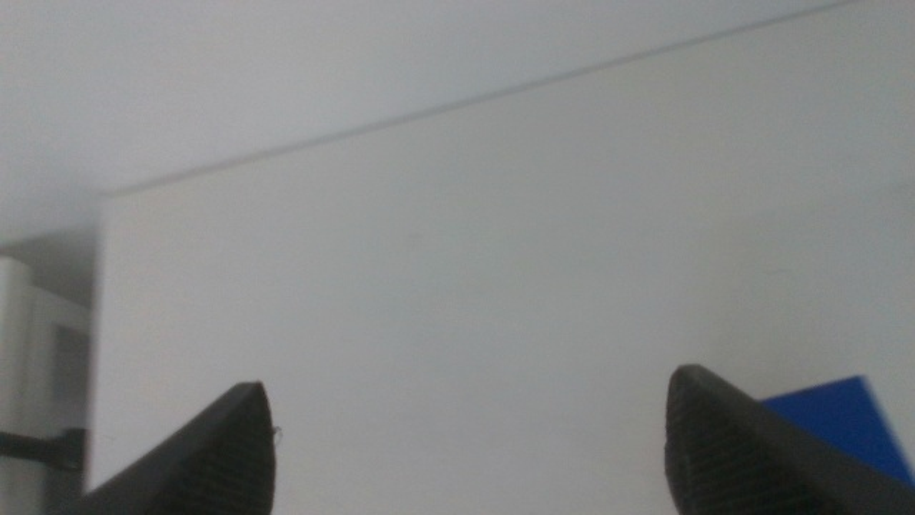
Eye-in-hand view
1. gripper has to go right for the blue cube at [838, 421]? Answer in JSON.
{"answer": true}
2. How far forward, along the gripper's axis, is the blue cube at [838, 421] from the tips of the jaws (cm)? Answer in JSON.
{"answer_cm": 12.8}
